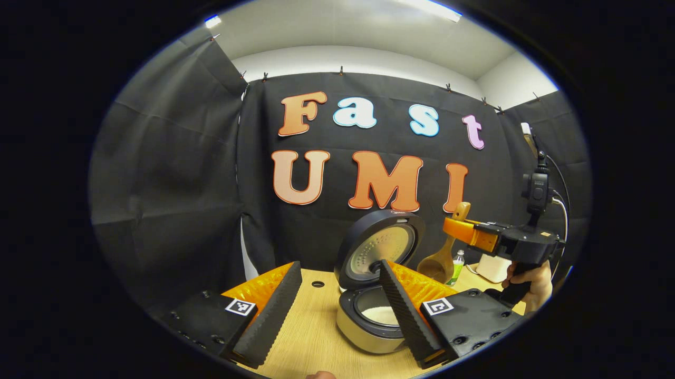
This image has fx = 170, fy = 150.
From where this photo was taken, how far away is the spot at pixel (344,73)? Approximately 829 mm.
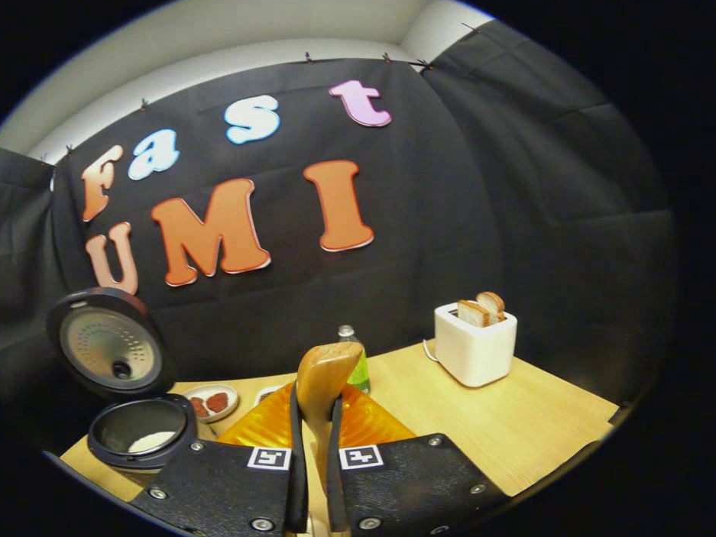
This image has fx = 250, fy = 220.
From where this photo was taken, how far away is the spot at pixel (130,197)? Approximately 541 mm.
